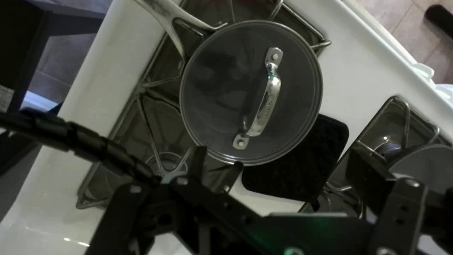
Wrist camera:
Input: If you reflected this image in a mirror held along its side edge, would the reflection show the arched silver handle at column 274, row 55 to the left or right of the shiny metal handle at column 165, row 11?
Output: Left.
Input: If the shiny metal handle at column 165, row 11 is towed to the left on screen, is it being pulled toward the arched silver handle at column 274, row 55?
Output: No.
